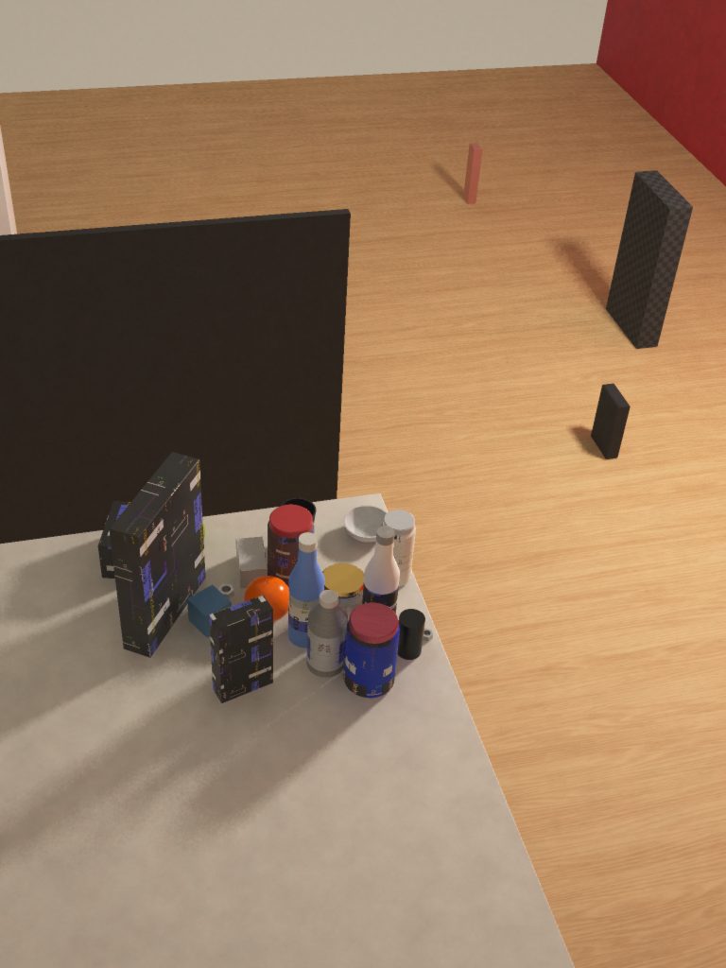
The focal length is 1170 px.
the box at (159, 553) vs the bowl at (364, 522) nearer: box
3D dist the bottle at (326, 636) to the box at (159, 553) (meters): 0.3
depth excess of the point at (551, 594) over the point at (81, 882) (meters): 1.7
